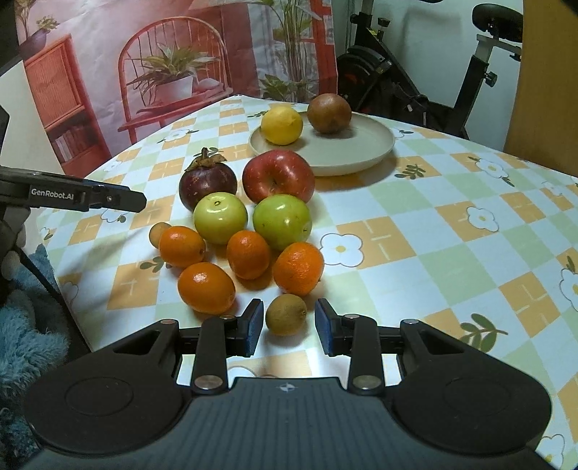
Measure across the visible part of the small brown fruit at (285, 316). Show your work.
True span ≈ 2.7 cm
Edges: (281, 336), (290, 293)
Span in the image = √((290 - 281)² + (336 - 293)²) = 44 px
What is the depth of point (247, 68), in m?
0.885
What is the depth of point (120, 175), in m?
0.382
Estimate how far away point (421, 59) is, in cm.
97.9
